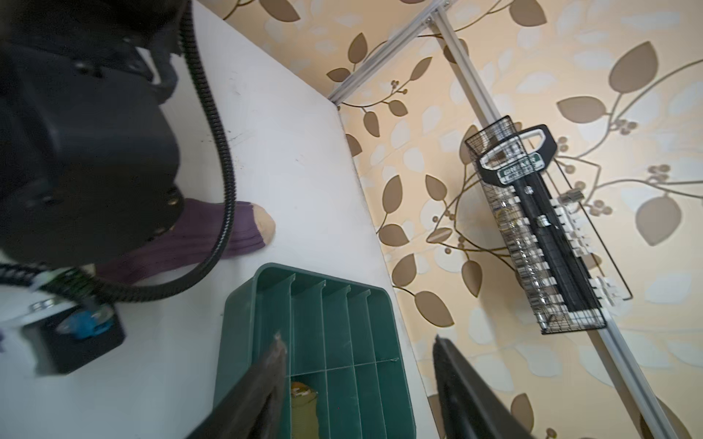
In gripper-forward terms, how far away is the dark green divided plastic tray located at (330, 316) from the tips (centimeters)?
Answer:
24.6 centimeters
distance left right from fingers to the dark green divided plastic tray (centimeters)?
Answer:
left: 4.7 centimeters
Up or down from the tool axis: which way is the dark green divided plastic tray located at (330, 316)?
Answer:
down
